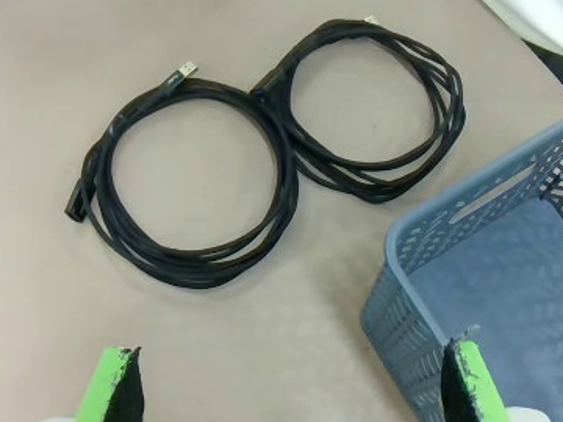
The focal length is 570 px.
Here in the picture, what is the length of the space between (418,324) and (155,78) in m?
0.314

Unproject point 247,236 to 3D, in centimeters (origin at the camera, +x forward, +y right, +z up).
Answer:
(40.6, -2.4, -1.9)

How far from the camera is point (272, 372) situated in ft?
1.245

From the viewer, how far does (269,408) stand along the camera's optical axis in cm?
36.9

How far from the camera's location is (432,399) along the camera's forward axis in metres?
0.327

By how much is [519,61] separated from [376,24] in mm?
151

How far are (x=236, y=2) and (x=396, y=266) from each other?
0.345m

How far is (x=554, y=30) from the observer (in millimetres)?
507

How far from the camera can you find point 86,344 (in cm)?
37.7

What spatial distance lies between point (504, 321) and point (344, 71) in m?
0.253

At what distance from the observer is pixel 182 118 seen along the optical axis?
45.8 centimetres

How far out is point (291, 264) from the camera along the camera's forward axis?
1.356 ft

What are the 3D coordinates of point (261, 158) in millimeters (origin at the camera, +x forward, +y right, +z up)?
(448, -16, 42)

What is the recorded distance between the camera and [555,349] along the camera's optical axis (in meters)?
0.395

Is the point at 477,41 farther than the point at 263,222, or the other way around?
the point at 477,41

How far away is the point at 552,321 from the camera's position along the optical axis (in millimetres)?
404

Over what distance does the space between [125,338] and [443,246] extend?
23.7cm

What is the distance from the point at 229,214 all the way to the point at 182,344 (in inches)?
4.11

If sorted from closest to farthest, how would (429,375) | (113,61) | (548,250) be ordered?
(429,375) < (548,250) < (113,61)

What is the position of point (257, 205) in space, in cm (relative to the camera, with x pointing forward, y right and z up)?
(43.1, -1.8, 0.4)

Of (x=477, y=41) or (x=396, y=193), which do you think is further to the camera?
(x=477, y=41)

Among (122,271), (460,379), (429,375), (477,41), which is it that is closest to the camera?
(460,379)

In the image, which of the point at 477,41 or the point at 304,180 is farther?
the point at 477,41
